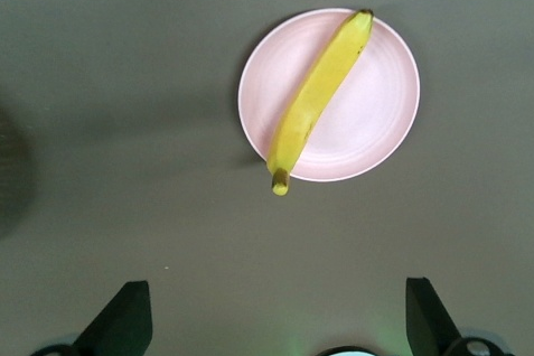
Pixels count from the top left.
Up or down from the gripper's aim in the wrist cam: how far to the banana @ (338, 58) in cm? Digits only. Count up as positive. 9.7
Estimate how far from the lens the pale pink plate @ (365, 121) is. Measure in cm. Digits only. 50.2
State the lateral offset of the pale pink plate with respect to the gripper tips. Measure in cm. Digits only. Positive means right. 8.1
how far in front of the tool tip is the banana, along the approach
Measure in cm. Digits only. 27.6
